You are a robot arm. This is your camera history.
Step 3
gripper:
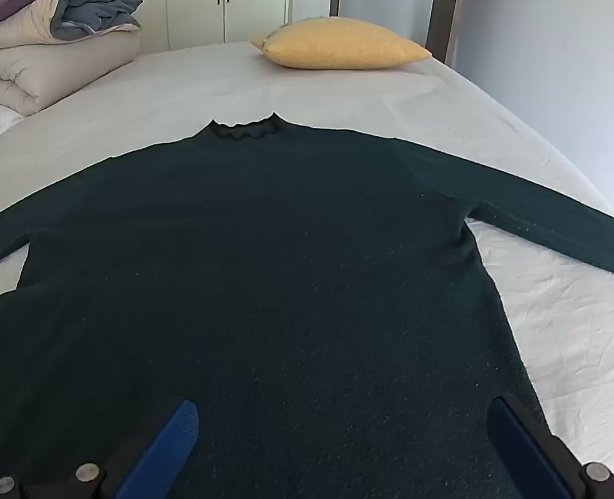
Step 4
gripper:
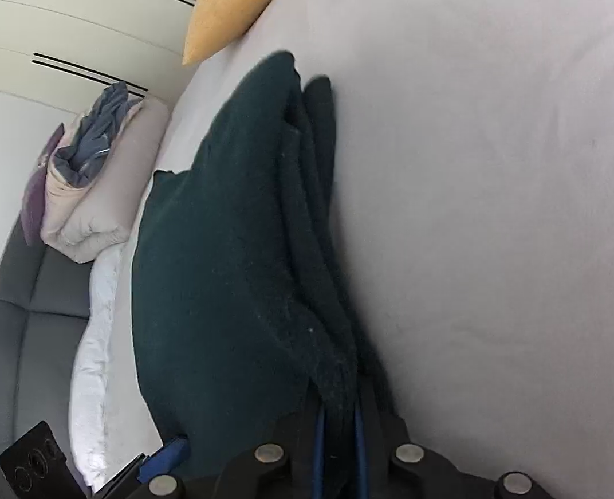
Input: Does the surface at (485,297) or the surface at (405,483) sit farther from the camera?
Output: surface at (485,297)
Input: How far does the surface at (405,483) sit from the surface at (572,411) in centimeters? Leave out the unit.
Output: 4.4
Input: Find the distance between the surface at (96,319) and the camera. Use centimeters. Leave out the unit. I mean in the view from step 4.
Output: 123.8
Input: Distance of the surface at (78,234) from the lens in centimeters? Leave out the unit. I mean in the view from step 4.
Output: 127.5
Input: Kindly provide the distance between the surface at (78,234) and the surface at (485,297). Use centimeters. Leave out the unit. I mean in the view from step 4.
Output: 157.0
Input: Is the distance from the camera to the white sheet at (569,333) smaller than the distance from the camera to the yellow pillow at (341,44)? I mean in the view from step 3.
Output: yep
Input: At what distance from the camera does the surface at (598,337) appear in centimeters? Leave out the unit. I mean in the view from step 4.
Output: 6.0
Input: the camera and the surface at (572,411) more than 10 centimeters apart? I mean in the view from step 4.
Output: nope
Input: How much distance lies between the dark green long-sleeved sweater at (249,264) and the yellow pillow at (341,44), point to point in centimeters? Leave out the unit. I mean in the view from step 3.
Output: 71.5
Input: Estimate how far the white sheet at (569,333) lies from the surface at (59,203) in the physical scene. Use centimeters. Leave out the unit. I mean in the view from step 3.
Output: 57.5
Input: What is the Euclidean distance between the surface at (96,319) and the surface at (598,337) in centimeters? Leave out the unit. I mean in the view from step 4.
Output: 152.2
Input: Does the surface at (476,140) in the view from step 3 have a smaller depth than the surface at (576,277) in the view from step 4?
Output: nope
